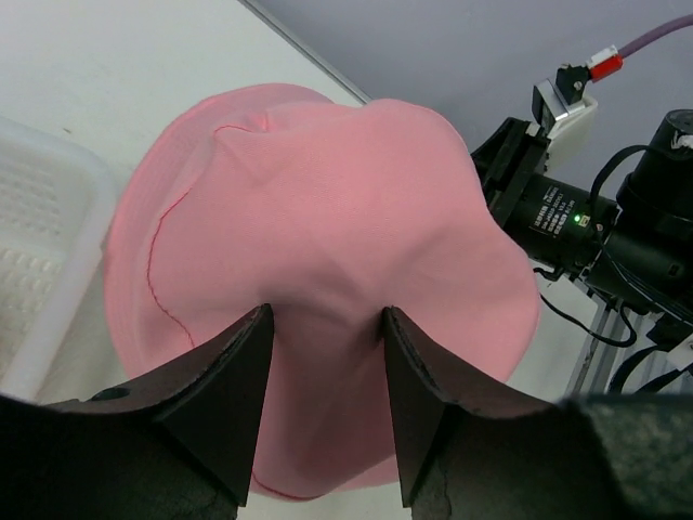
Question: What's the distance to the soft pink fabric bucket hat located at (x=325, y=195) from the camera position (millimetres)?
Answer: 148 mm.

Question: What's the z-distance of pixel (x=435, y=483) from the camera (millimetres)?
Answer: 69 mm.

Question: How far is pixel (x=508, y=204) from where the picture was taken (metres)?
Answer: 0.277 m.

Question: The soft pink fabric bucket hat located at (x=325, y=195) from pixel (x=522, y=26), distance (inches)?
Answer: 14.7 in.

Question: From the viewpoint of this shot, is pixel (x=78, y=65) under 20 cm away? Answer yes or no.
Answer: No.

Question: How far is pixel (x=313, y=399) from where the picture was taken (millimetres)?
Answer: 154 mm.

